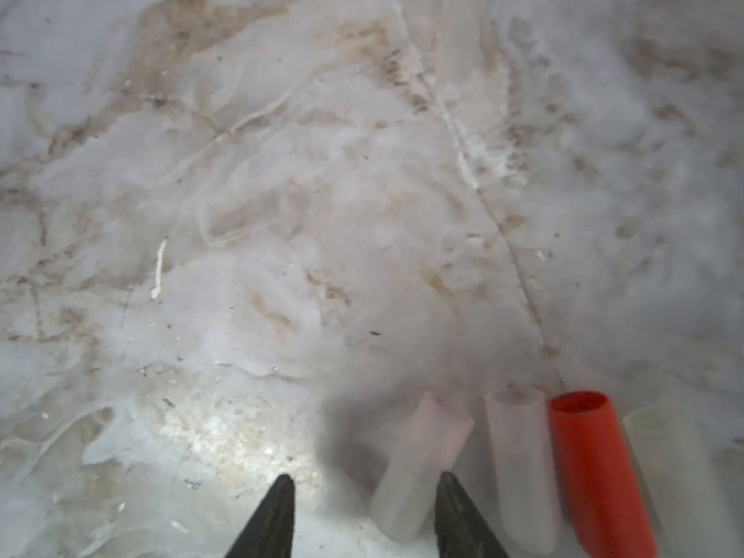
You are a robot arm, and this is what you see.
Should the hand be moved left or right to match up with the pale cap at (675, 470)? right
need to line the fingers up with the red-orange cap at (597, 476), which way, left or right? right
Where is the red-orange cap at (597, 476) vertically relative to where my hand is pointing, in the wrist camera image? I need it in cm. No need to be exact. up by 1 cm
